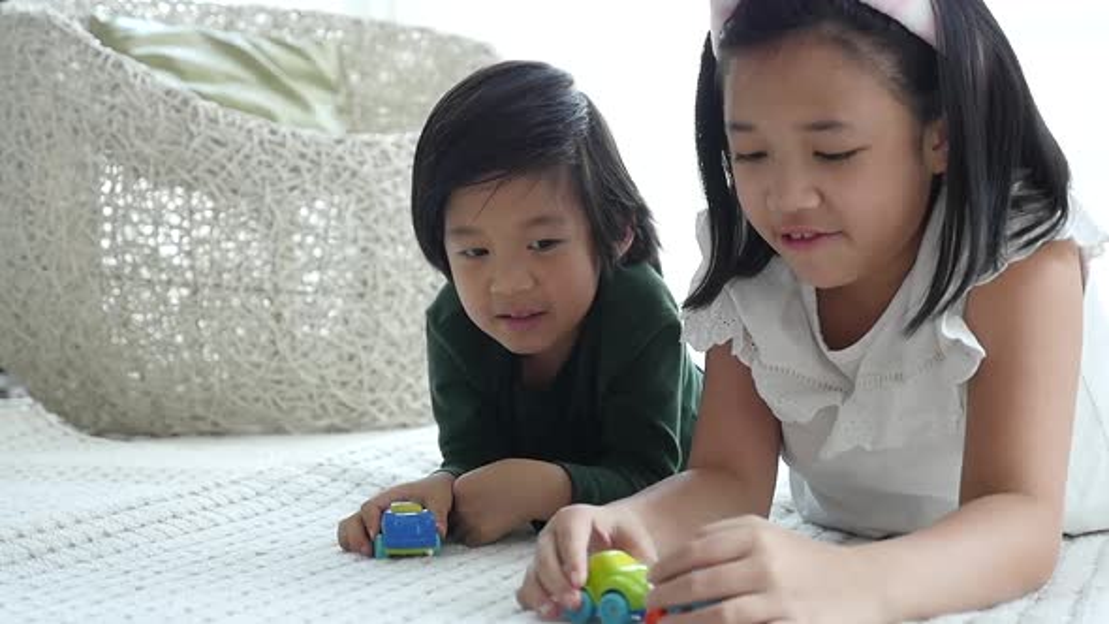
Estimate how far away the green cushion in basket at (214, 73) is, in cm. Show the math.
Edges: (86, 29), (340, 73)
Physical size ≈ 33.6 cm
Apparent size = √((340 − 86)² + (73 − 29)²) = 258 px
Focal length ≈ 1530 px
Distance = focal length × physical size ÷ apparent size = 1530 × 33.6 ÷ 258 = 199.3 cm
